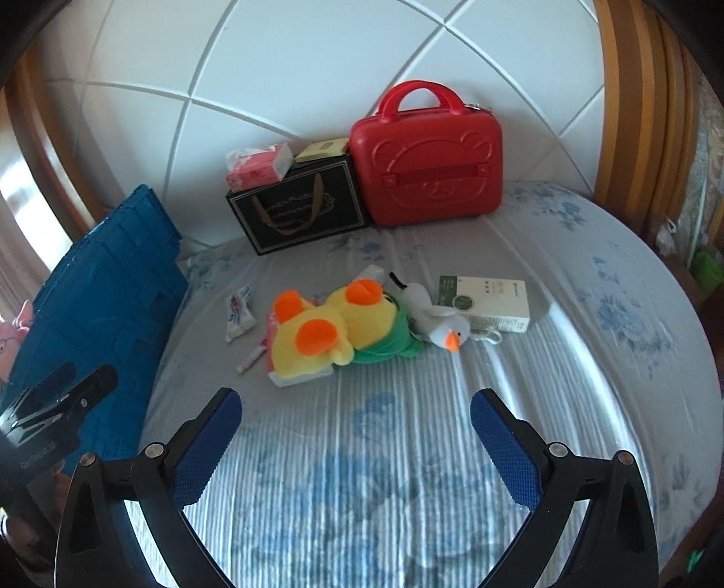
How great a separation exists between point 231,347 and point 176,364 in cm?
15.1

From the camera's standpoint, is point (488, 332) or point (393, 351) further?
point (488, 332)

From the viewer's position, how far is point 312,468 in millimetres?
320

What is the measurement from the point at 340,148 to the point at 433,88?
0.738ft

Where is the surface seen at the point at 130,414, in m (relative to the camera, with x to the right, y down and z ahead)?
(-0.432, 0.200, 0.376)

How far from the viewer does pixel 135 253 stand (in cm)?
41.7

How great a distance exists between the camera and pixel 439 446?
0.302m

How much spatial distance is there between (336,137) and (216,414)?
2.147 ft

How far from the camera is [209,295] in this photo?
24.00 inches

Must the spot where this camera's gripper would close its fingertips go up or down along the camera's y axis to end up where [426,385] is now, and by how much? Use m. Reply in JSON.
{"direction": "down", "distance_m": 0.065}

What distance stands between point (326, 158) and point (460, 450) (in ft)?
1.802

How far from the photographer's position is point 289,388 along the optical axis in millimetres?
408

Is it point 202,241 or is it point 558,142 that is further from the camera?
point 202,241

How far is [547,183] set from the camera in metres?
0.601

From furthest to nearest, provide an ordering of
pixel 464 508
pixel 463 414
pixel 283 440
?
pixel 283 440, pixel 463 414, pixel 464 508

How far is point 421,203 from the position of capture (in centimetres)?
52.2

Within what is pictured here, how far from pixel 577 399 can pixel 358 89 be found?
70.5 centimetres

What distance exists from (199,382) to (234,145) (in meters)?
0.555

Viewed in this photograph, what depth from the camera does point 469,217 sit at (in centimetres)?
56.2

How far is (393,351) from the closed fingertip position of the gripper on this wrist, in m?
0.220

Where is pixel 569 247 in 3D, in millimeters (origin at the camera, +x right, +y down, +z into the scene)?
(438, -130, 441)

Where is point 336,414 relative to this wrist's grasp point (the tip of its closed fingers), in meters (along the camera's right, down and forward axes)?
(-0.029, 0.107, 0.234)

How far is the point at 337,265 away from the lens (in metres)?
0.562

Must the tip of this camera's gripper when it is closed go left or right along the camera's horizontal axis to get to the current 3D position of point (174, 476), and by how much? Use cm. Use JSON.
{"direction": "left", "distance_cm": 5.2}

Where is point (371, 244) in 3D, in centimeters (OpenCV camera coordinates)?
(3.2, -13.7, 57.5)

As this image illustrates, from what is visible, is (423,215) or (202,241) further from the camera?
(202,241)

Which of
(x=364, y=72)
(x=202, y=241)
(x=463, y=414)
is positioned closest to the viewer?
(x=463, y=414)
